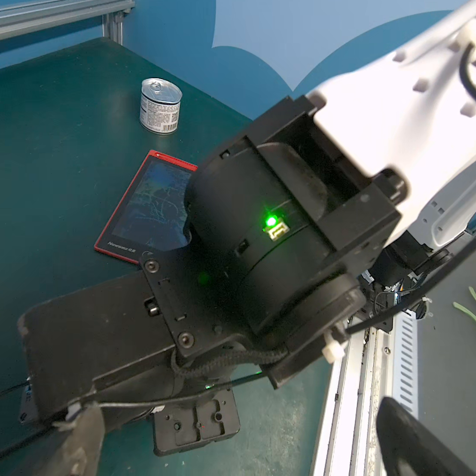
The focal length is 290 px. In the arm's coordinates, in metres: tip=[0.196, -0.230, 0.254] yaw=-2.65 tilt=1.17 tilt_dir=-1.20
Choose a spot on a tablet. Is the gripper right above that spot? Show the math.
Tablet: pixel (146, 222)
Going straight down, the gripper lands at: (168, 463)
Error right in the image ≈ -0.073 m
Error up in the image ≈ 0.265 m
Image right, in the arm's axes = (cos(yaw), sin(yaw)) = (cos(-2.65), sin(-2.65)) = (-0.882, -0.472)
Image up, in the arm's axes = (-sin(yaw), cos(yaw)) = (0.472, -0.882)
Move = error right · image right + error up · image up = -0.073 · (-0.882, -0.472) + 0.265 · (0.472, -0.882) = (0.189, -0.199) m
New position = tip + move = (0.196, -0.230) + (0.189, -0.199) = (0.385, -0.429) m
Distance to move = √(0.189² + (-0.199)²) = 0.274 m
Lined up (within 0.02 m)? 0.274 ≥ 0.02, so no
